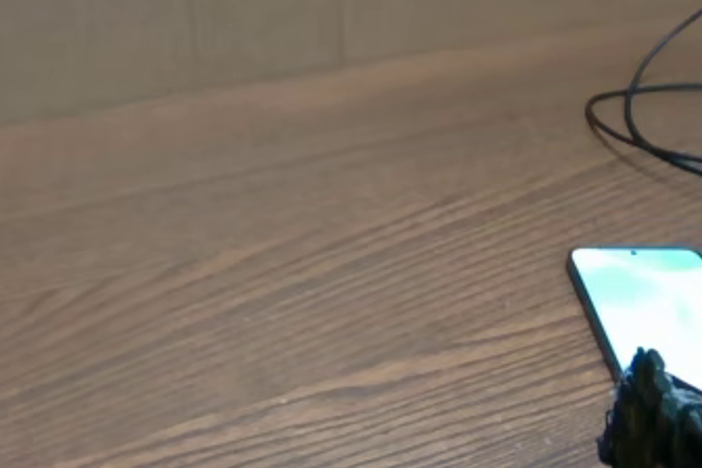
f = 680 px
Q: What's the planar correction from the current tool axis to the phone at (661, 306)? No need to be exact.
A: right: 0.19 m, down: 0.15 m
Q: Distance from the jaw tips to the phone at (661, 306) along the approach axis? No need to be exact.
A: 0.21 m
